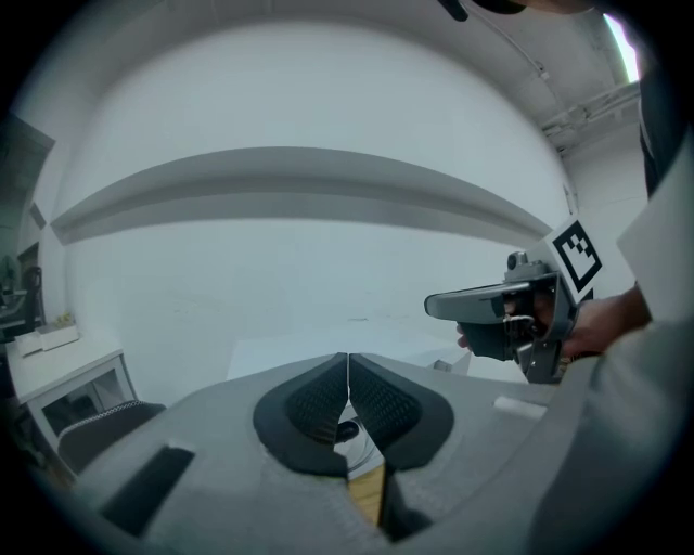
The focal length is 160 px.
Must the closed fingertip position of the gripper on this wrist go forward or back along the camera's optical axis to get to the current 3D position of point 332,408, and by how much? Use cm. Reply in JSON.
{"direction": "back", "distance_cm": 2.3}

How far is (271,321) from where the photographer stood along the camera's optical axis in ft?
1.636

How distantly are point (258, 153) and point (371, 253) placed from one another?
462mm

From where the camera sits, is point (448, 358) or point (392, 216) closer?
point (448, 358)

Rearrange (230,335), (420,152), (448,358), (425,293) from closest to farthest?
(448,358)
(420,152)
(230,335)
(425,293)

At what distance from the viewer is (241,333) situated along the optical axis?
47.8 cm

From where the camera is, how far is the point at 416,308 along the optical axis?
1.968 ft

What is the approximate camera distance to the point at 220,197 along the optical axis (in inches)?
17.81

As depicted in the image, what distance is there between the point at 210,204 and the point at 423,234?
2.605 feet

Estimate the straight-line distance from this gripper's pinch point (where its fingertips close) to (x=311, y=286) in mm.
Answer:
433

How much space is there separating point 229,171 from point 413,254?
0.706 metres

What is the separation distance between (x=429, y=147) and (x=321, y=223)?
453mm

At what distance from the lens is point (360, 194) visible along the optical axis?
547 millimetres

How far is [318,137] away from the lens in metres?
0.357

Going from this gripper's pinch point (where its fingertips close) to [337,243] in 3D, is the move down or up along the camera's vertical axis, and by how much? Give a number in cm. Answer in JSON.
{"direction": "up", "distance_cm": 16.1}

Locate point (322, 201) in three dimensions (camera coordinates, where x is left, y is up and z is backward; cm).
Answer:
(8.8, 25.3, -52.3)

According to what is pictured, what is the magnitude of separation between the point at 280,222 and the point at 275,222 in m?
0.014

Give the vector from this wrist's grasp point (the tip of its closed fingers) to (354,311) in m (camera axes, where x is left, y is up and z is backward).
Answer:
(-0.011, -0.070, -0.441)

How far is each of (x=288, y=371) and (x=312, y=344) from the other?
12.04 inches

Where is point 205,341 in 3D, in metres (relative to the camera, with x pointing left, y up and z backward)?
(0.510, -0.238, -0.450)

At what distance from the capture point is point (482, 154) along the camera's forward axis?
498 millimetres

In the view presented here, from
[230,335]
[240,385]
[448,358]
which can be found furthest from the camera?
[230,335]

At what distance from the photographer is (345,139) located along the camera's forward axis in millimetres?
372

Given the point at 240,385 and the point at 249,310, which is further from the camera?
the point at 249,310

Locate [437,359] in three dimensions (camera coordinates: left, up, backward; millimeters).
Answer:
(-166, -157, -265)

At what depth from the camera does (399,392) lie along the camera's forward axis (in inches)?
2.47

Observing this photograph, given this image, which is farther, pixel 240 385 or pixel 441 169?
pixel 441 169
